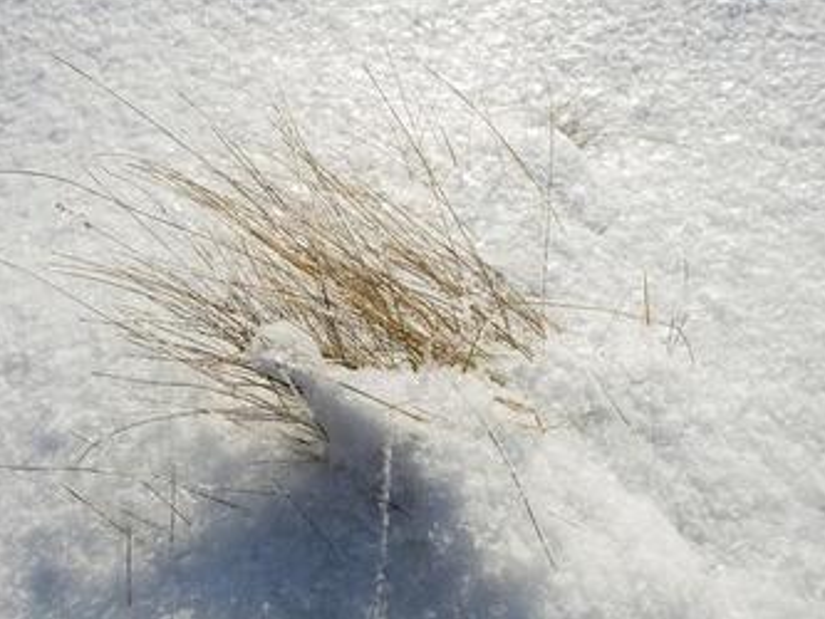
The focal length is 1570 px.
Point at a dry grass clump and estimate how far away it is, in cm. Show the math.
Position in the image: (305, 273)
Opposite edges: (73, 263), (538, 303)
Apparent size = √((538 − 73)² + (303 − 263)²) = 467 px
True size ≈ 30.0 cm
Depth = focal length × true size ÷ apparent size = 1570 × 30.0 ÷ 467 = 100.9 cm
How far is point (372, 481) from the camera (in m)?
0.92
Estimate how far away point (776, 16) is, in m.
1.20
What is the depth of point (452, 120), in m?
1.17
